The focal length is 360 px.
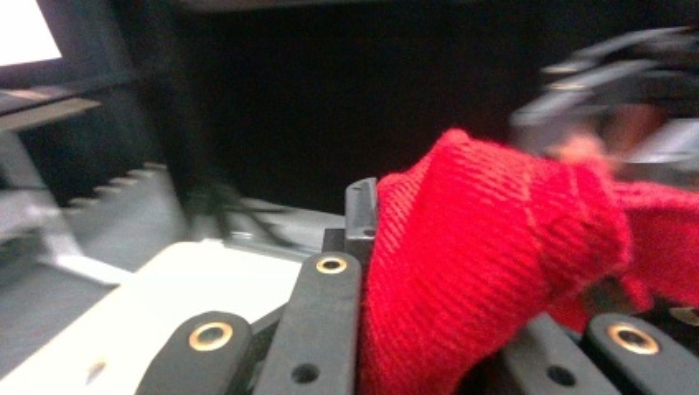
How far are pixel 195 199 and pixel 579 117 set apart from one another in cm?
160.4

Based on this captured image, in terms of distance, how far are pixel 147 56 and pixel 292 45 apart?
1.756 ft

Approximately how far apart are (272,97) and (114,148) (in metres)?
1.43

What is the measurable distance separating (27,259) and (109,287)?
0.58 metres

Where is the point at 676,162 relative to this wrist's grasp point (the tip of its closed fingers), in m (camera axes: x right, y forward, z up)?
(0.098, 0.003, 0.019)

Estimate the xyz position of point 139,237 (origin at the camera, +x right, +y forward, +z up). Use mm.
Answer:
(-1063, 1798, -201)

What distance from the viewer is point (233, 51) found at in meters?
1.30

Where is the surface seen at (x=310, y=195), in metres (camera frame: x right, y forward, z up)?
(-0.168, 1.544, 0.013)

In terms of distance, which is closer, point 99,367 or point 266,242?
point 99,367

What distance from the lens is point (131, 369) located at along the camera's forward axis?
1.392ft

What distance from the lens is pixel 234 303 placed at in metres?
0.51

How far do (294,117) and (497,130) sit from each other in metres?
0.72

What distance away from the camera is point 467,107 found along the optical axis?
3.661 feet

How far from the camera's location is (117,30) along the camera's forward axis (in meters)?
1.19

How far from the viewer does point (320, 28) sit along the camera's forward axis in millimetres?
1146

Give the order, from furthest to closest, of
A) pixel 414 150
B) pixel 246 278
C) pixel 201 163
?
pixel 201 163, pixel 414 150, pixel 246 278

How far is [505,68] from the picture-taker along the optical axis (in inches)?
40.13

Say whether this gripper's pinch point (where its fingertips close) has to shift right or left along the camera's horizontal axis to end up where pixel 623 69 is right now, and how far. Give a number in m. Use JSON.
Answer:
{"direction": "right", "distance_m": 0.128}

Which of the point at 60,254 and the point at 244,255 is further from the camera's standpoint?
the point at 60,254

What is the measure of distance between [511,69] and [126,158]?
2265 mm

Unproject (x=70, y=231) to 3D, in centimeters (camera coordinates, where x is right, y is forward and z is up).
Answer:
(-149.0, 189.1, -17.7)

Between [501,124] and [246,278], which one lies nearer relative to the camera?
[246,278]

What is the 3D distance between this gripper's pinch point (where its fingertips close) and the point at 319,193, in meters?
1.42

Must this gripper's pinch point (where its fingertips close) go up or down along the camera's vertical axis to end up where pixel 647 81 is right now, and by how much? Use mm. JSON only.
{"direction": "up", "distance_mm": 66}

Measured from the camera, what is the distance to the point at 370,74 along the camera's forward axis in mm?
1169

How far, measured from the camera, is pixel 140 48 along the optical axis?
125.1cm

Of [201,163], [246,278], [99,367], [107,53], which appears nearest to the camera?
[99,367]
